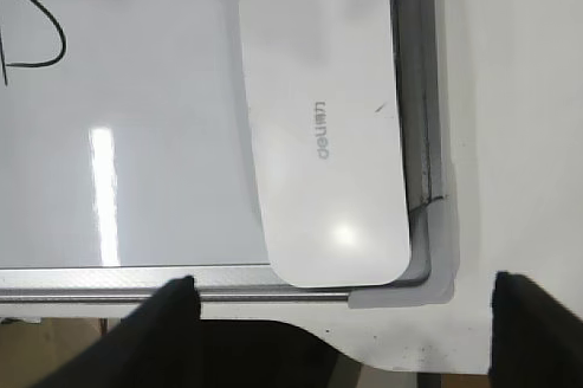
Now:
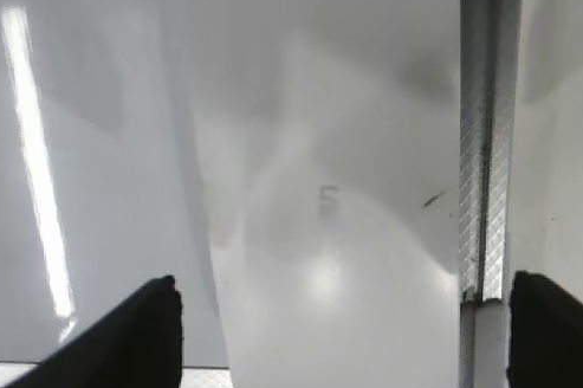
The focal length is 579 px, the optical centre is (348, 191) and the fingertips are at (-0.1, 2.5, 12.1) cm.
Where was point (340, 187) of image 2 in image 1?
[326, 102]
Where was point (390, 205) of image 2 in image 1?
[356, 111]
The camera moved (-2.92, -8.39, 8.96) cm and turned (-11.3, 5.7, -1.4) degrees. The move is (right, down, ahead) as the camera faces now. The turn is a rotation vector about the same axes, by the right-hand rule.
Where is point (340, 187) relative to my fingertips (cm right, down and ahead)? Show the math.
In image 1: (326, 102)
Lens distortion: small
With the camera's turn undone = (326, 102) rotated by (11.3, -5.7, 1.4) degrees = (269, -23)
Parallax in y = -23 - 187 = -210 px
Pixels from centre = -23 - 191 = -214 px
Depth = (focal length · move down - pixels from centre · move ahead) / parallax = (579 · (-8.39) - (-214) · 8.96) / (-210) = (-4857.81 - (-1917.44)) / (-210) = -2940.37 / (-210) = 14.0 cm
Right of the camera = (x - centre x) · depth / focal length = (340 - 348) · 14.0 / 579 = -0.2 cm
Down from the camera = (y - centre y) · depth / focal length = (187 - 191) · 14.0 / 579 = -0.1 cm
Offset = (right, down, depth) - fingertips = (-0.2, -0.1, 14.0) - (-0.1, 2.5, 12.1) = (-0.1, -2.6, 1.9) cm
Between the fingers? no
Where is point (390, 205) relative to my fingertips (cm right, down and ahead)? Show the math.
In image 1: (356, 111)
Lens distortion: small
With the camera's turn undone = (356, 111) rotated by (11.3, -5.7, 1.4) degrees = (301, -11)
Parallax in y = -11 - 205 = -216 px
Pixels from centre = -11 - 191 = -202 px
Depth = (focal length · move down - pixels from centre · move ahead) / parallax = (579 · (-8.39) - (-202) · 8.96) / (-216) = (-4857.81 - (-1809.92)) / (-216) = -3047.89 / (-216) = 14.1 cm
Right of the camera = (x - centre x) · depth / focal length = (390 - 348) · 14.1 / 579 = 1.0 cm
Down from the camera = (y - centre y) · depth / focal length = (205 - 191) · 14.1 / 579 = 0.3 cm
Offset = (right, down, depth) - fingertips = (1.0, 0.3, 14.1) - (-0.1, 2.5, 12.1) = (1.1, -2.2, 2.0) cm
Between the fingers? no
